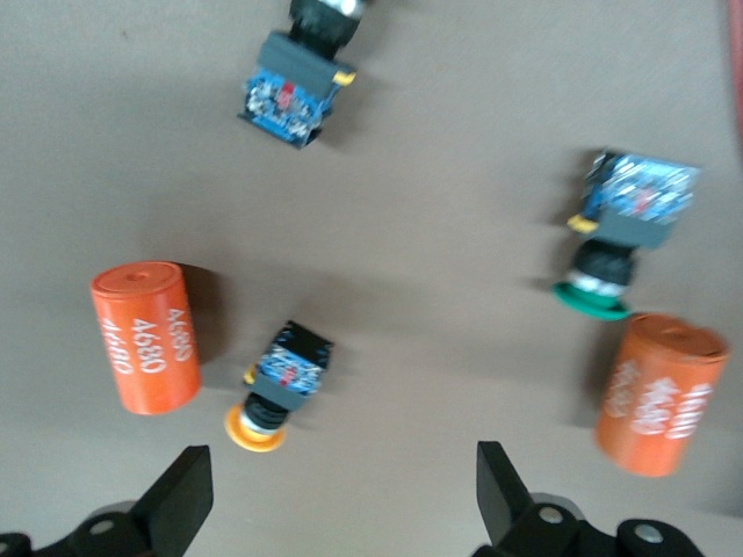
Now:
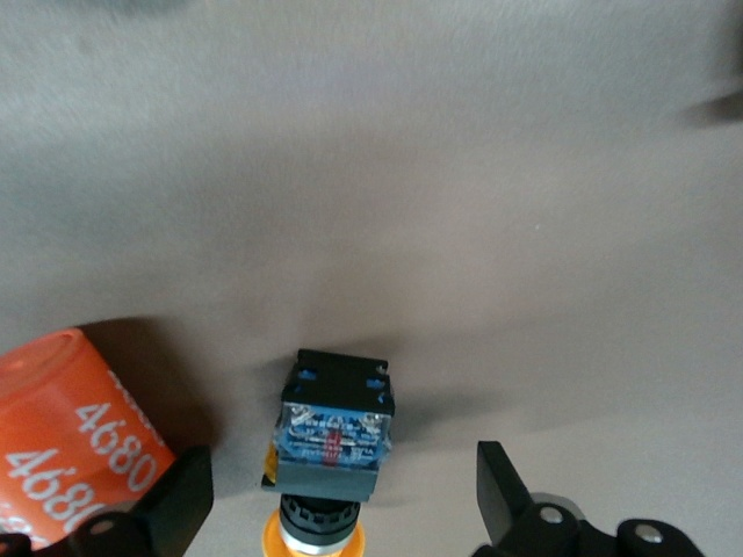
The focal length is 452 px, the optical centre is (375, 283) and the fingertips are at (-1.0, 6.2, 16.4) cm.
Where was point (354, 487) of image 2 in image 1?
[291, 402]
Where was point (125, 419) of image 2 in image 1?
[186, 322]
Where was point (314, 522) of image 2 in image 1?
[262, 413]
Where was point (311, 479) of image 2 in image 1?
[270, 389]
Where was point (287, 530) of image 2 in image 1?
[245, 413]
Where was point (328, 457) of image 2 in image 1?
[284, 380]
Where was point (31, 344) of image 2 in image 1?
[151, 265]
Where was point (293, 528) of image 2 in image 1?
[249, 412]
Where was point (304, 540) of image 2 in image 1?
[253, 420]
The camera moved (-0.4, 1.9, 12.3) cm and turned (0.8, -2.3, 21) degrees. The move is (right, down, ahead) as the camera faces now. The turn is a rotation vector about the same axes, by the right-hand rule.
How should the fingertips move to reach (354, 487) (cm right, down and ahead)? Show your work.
Match in image 1: (291, 402)
Lens distortion: small
Without the rotation = (291, 402) rotated by (-0.8, 2.3, -21) degrees = (358, 427)
Parallax in y = 427 - 487 = -60 px
Pixels from centre = 427 - 283 = 144 px
Depth = (focal length × move down - pixels from centre × move ahead) / parallax = (452 × 1.9 - 144 × 12.3) / (-60) = (858.8 - 1771.2) / (-60) = -912.4 / (-60) = 15.2 cm
Right of the camera = (x - centre x) × depth / focal length = (354 - 375) × 15.2 / 452 = -0.7 cm
Down from the camera = (y - centre y) × depth / focal length = (487 - 283) × 15.2 / 452 = 6.9 cm
From the fingertips = (right, down, depth) - fingertips = (-0.7, 6.9, 15.2) - (-1.0, 6.2, 16.4) = (0.3, 0.7, -1.2) cm
Would the fingertips close on that exact spot? yes
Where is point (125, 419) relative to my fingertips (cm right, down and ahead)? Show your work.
Match in image 1: (186, 322)
Lens distortion: small
Without the rotation = (186, 322) rotated by (-0.8, 2.3, -21) degrees = (233, 389)
Parallax in x = 233 - 125 = 108 px
Pixels from centre = 233 - 375 = -142 px
Depth = (focal length × move right - pixels from centre × move ahead) / parallax = (452 × (-0.4) - (-142) × 12.3) / 108 = (-180.8 - (-1746.6)) / 108 = 1565.8 / 108 = 14.5 cm
Right of the camera = (x - centre x) × depth / focal length = (125 - 375) × 14.5 / 452 = -8.0 cm
Down from the camera = (y - centre y) × depth / focal length = (419 - 283) × 14.5 / 452 = 4.4 cm
From the fingertips = (right, down, depth) - fingertips = (-8.0, 4.4, 14.5) - (-1.0, 6.2, 16.4) = (-7.0, -1.8, -1.9) cm
Would the fingertips close on that exact spot? no
